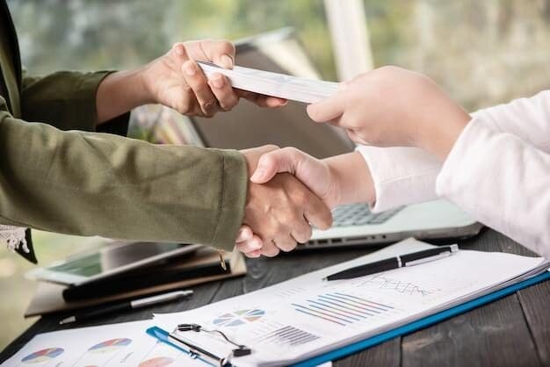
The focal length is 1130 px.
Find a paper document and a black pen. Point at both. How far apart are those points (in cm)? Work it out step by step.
Paper document: at (274, 82), depth ≈ 108.4 cm
Black pen: at (396, 262), depth ≈ 112.2 cm
Offset across the image ≈ 21.3 cm
Depth offset = 112.2 − 108.4 = 3.8 cm
Straight-line distance = √(offset across the image² + depth offset²) = √(21.3² + 3.8²) = 21.6 cm
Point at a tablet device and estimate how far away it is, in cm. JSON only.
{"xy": [111, 261], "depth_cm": 128.9}
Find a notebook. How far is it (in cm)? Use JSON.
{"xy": [56, 299], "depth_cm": 123.0}
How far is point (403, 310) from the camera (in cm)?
99.5
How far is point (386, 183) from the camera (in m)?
1.15
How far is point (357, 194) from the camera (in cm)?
116.1
